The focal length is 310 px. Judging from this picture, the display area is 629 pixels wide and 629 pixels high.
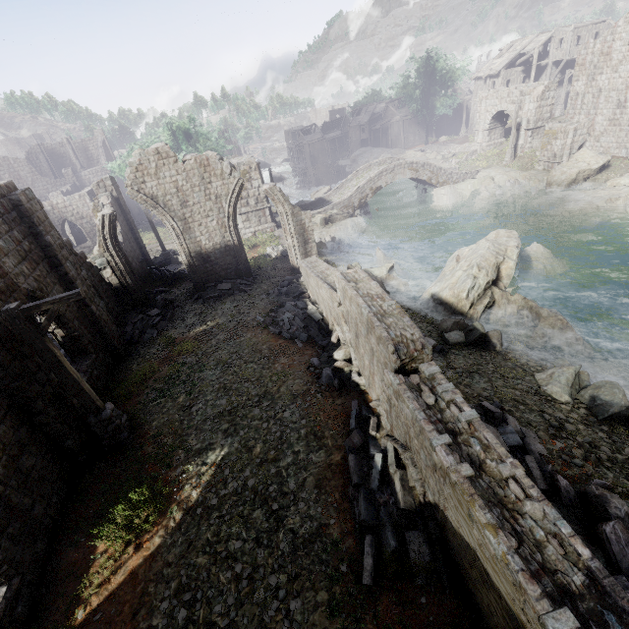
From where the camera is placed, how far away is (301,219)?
18406 mm

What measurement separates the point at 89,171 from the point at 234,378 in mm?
52980

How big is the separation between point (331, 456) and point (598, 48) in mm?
38614

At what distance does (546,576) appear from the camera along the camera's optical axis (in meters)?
3.31

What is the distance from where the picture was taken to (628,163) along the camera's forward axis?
2553 centimetres

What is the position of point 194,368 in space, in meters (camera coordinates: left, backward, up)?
(4.59, -12.00, -2.04)

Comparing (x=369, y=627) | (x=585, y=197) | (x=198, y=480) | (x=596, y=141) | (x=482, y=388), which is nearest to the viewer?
(x=369, y=627)

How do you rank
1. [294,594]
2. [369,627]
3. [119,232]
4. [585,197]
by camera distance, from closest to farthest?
[369,627]
[294,594]
[119,232]
[585,197]

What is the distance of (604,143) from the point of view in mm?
27391

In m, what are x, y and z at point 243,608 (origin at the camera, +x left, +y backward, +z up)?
(1.22, -5.40, -5.06)

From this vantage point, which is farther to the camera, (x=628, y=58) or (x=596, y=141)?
(x=596, y=141)

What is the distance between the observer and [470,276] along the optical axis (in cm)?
1380

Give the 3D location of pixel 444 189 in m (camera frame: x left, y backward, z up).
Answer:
(-13.64, -32.94, 13.12)

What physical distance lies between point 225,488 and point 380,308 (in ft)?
18.6

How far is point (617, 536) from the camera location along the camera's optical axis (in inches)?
189

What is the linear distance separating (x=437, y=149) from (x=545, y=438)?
167ft

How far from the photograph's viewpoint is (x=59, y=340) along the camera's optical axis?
35.3 feet

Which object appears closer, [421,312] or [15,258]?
[15,258]

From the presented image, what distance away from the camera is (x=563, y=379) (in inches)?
370

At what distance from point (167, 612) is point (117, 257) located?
15.1 meters

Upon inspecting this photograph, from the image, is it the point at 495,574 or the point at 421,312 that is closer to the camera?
the point at 495,574

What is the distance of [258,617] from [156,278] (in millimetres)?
21229

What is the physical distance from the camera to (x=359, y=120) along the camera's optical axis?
70.5 meters
